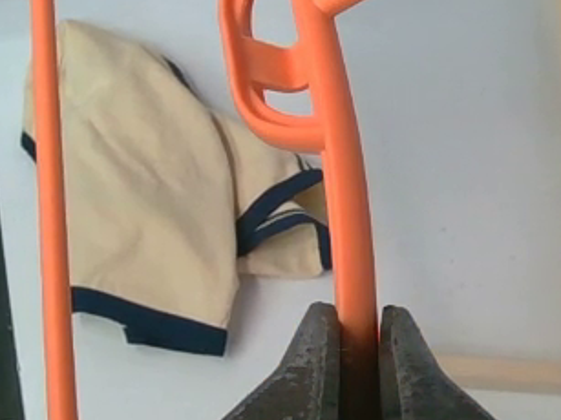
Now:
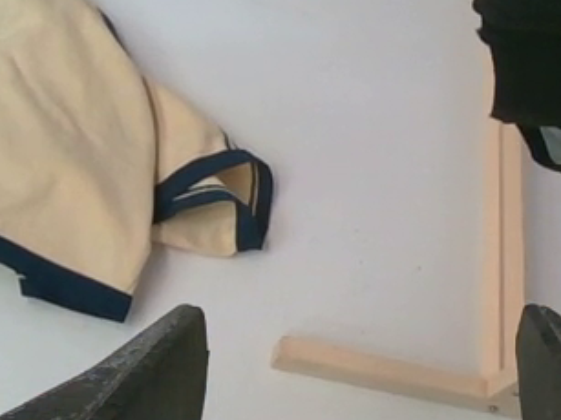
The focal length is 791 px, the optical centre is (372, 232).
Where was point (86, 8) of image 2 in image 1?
[151, 60]
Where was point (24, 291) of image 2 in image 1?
[129, 339]
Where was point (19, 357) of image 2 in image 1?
[133, 400]
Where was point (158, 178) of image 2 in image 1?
[237, 211]
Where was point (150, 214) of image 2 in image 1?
[234, 248]
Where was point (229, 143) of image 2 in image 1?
[302, 165]
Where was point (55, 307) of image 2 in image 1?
[159, 350]
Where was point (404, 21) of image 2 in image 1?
[467, 5]
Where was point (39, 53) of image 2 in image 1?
[114, 113]
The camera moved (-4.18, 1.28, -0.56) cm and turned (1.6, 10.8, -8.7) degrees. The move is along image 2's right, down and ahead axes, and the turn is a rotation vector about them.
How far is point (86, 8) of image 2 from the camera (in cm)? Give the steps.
Same point in image 1: (151, 60)
Lens distortion: small
With the camera's turn undone = (151, 60) rotated by (-1.6, -10.8, 8.7) degrees = (12, 26)
Parallax in x = 12 − 86 = -74 px
Pixels from centre = 12 − 372 = -360 px
Depth = (focal length × move right − pixels from centre × move ahead) ÷ parallax = (791 × (-4.18) − (-360) × (-0.56)) ÷ (-74) = (-3306.38 − 201.6) ÷ (-74) = -3507.98 ÷ (-74) = 47.4 cm
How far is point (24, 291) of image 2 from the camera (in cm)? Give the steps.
Same point in image 1: (129, 339)
Lens distortion: small
With the camera's turn undone = (129, 339) rotated by (-1.6, -10.8, 8.7) degrees = (-64, 318)
Parallax in x = -64 − 24 = -88 px
Pixels from centre = -64 − 372 = -436 px
Depth = (focal length × move right − pixels from centre × move ahead) ÷ parallax = (791 × (-4.18) − (-436) × (-0.56)) ÷ (-88) = (-3306.38 − 244.16) ÷ (-88) = -3550.54 ÷ (-88) = 40.3 cm
